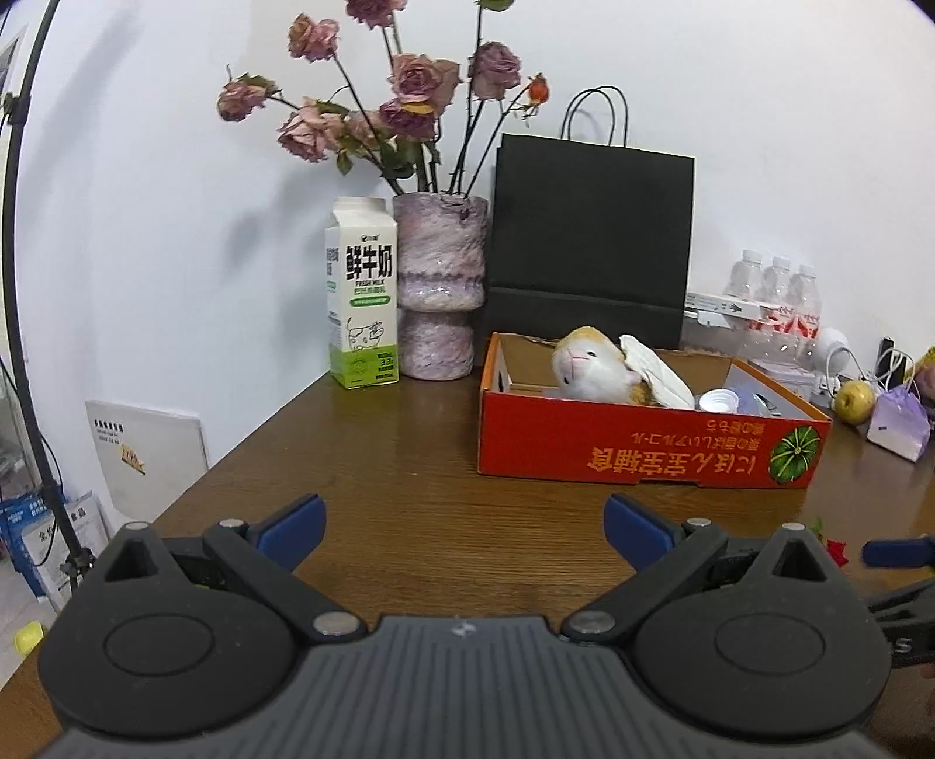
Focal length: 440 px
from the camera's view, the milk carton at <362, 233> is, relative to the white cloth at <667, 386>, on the left.
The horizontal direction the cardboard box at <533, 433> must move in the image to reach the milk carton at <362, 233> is left.
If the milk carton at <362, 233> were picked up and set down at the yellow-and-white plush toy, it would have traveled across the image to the right.
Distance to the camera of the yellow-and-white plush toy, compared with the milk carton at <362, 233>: closer.
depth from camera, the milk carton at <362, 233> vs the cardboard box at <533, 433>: farther
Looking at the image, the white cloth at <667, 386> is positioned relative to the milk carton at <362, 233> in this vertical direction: down.
